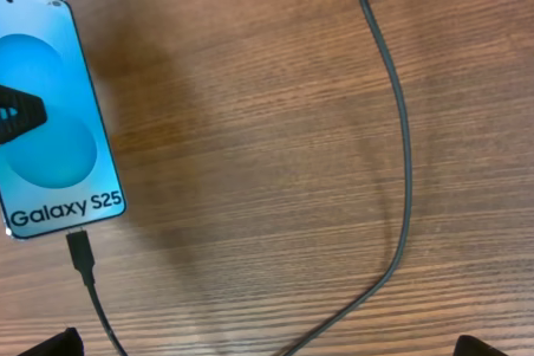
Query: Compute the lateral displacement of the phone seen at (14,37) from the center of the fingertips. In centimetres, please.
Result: Left: 14.5 cm.
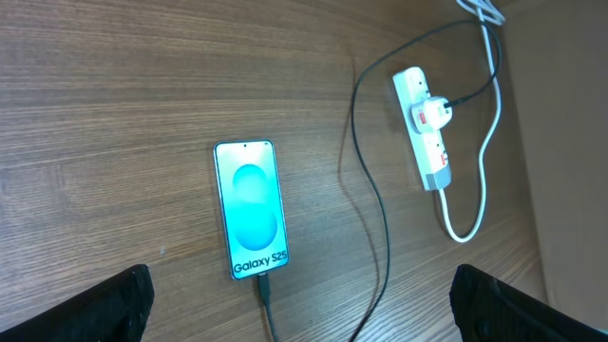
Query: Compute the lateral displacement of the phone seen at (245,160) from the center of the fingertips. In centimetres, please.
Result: Left: 6.4 cm.
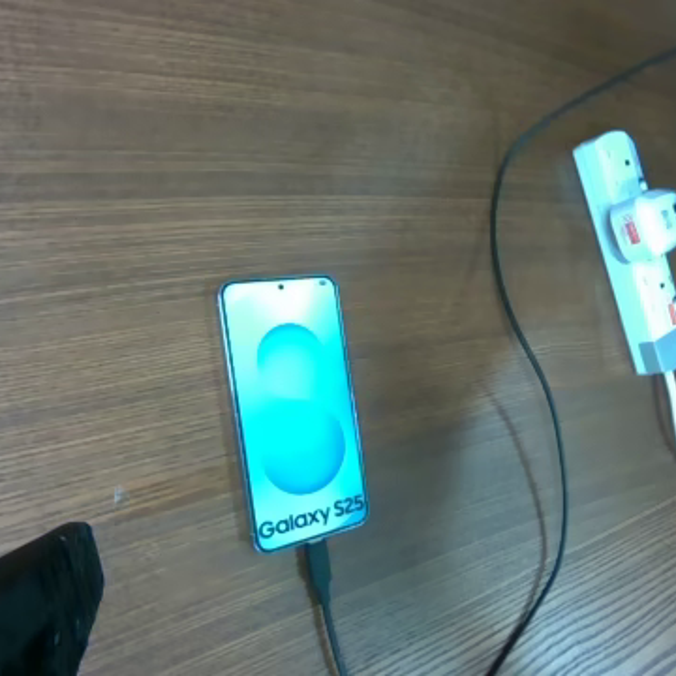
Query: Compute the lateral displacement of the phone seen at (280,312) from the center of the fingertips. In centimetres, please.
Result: Left: 6.6 cm.
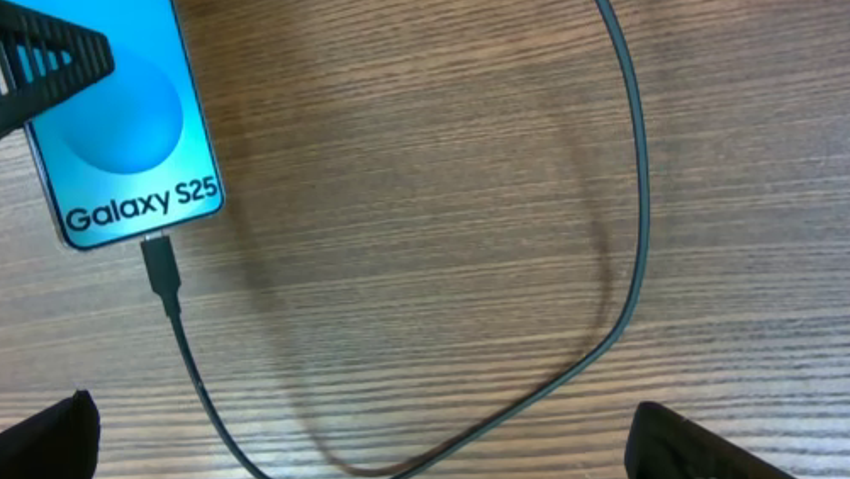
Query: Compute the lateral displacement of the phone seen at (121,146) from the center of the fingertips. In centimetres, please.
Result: Left: 9.4 cm.
